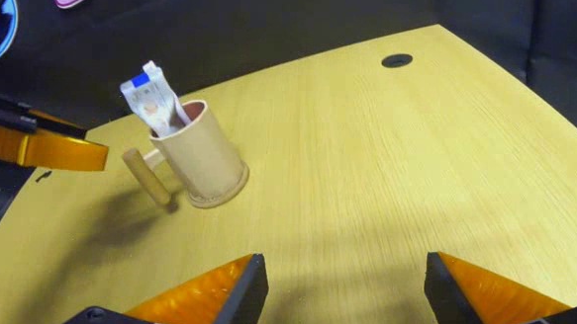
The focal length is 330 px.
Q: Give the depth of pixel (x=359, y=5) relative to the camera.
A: 20.2 in.
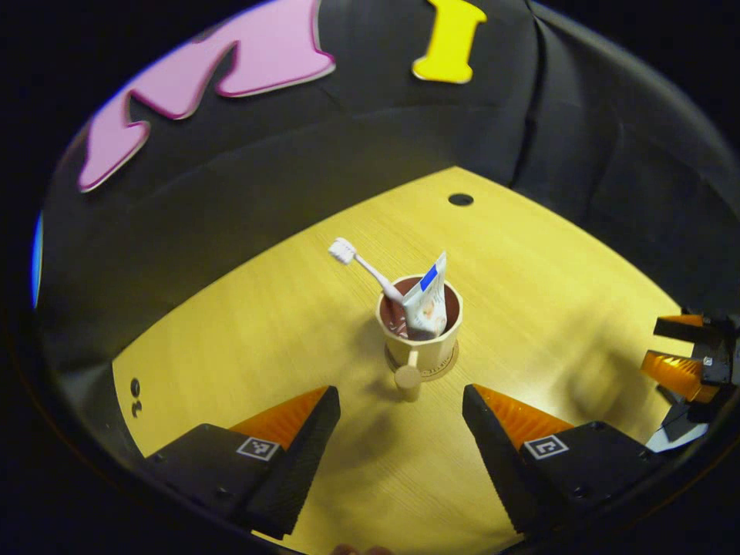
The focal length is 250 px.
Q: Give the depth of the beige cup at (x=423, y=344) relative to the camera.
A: 7.5 in.
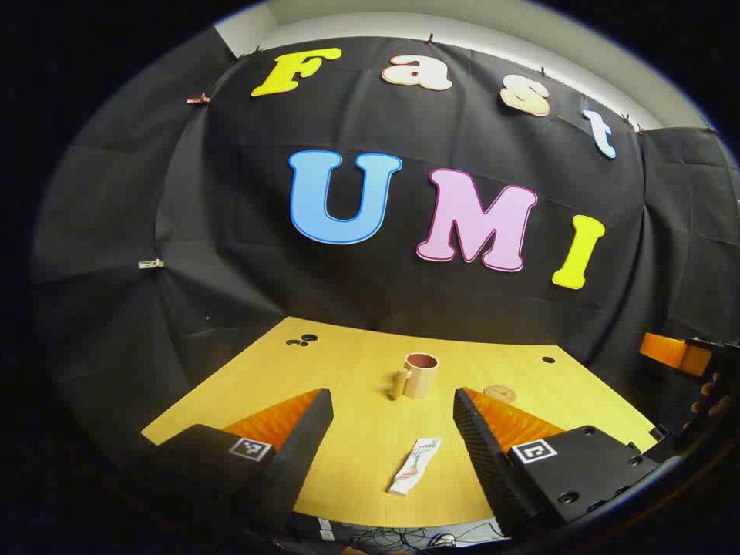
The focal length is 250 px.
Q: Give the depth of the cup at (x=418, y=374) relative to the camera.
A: 18.9 in.
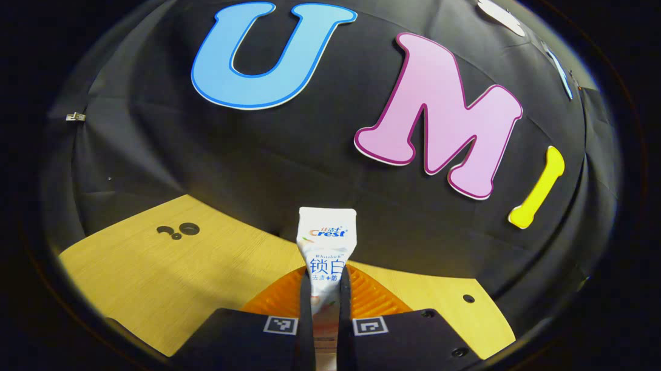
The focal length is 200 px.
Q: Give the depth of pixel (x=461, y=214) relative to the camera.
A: 14.3 in.
